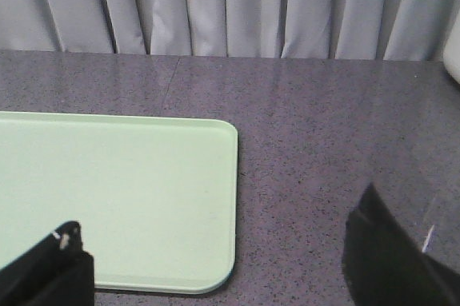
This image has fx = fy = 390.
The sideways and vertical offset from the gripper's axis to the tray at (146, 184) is 7 cm to the left and 13 cm down.
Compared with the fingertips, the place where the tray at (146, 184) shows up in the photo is higher.
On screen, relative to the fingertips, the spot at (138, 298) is lower.
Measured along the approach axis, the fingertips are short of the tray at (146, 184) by 30 cm.
